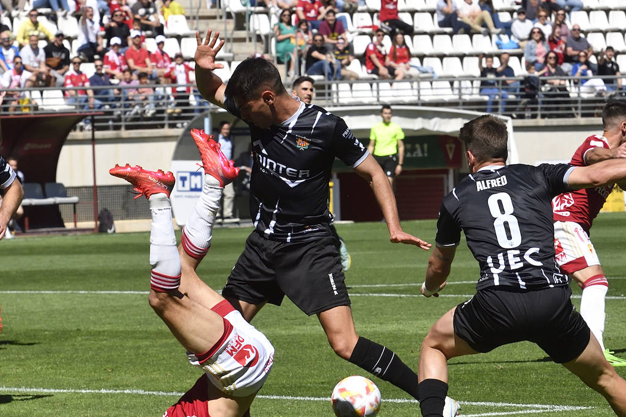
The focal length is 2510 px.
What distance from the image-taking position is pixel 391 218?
14.2m

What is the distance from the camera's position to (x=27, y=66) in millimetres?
57840

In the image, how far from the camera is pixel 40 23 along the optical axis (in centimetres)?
6009

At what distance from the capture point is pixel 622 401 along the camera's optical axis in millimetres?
12063

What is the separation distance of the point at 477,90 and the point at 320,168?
49168 mm

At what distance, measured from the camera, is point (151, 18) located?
6336cm

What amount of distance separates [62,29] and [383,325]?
1505 inches

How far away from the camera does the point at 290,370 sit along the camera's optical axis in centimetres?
1931

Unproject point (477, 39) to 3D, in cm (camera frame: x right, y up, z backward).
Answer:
(445, 458, -6816)

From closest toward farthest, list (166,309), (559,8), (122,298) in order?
(166,309) → (122,298) → (559,8)

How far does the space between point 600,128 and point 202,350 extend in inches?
2029

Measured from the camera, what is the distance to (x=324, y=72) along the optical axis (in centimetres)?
6041

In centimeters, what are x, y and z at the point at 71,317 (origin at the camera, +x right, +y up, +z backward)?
(-261, -118, -2712)

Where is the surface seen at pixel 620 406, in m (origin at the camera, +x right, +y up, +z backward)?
(1.48, -0.95, -12.10)

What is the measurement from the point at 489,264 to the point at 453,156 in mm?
47387

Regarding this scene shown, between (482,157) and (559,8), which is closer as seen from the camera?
(482,157)

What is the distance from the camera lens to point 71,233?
5665cm

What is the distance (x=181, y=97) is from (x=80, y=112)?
4818 millimetres

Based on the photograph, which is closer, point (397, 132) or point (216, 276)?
point (216, 276)

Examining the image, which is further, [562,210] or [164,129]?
[164,129]

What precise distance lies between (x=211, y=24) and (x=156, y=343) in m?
43.5

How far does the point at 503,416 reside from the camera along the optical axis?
1525 centimetres

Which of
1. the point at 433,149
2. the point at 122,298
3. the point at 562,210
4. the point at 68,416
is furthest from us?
the point at 433,149
